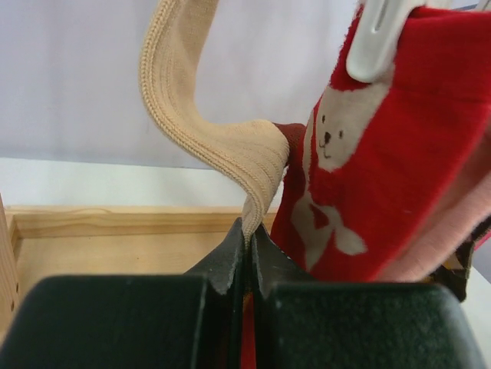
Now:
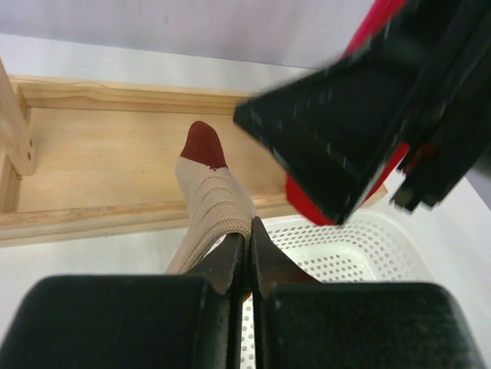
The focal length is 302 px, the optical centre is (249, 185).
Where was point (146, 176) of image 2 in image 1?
hidden
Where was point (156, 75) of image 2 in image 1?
[161, 192]
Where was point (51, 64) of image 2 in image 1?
[50, 186]
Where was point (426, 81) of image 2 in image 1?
moved
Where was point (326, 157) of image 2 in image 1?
moved
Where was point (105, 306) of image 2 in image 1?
on the gripper
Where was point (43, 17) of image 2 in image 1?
[49, 141]
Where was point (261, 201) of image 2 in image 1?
hidden
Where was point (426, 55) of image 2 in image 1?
moved
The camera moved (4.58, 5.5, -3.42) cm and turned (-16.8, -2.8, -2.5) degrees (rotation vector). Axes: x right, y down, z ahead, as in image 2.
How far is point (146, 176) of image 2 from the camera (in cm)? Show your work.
In image 1: hidden, so can't triangulate
Estimated depth ≈ 44.3 cm
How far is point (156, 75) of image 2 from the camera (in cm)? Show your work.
In image 1: (161, 192)
Lens distortion: small
Without the rotation = (161, 192) rotated by (16.8, 2.8, 2.5) degrees = (176, 98)
Shift in y = 98 − 75 = 23 px
Pixels from centre = 98 − 185 = -87 px
Depth = (focal length × move down − pixels from centre × move ahead) / shift = (302 × 5.5 − (-87) × (-3.42)) / 23 = (1661 − 297.54) / 23 = 1363.46 / 23 = 59.3 cm
